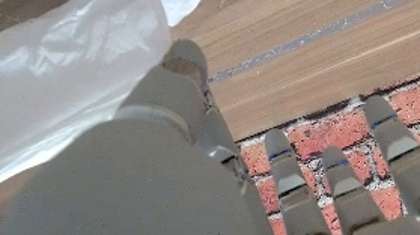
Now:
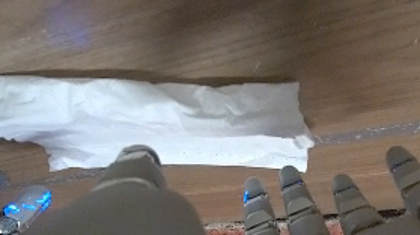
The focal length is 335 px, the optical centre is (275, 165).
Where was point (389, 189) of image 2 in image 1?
[332, 83]
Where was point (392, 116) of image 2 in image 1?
[324, 19]
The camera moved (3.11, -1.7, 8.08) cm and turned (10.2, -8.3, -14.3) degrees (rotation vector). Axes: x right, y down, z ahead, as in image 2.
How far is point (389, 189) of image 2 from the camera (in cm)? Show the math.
Same point in image 1: (332, 83)
Lens distortion: small, but non-square pixels can throw off triangulation
Estimated depth ≈ 40.3 cm
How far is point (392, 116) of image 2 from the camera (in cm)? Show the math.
Same point in image 1: (324, 19)
Lens distortion: small, but non-square pixels can throw off triangulation
Estimated depth ≈ 23.7 cm
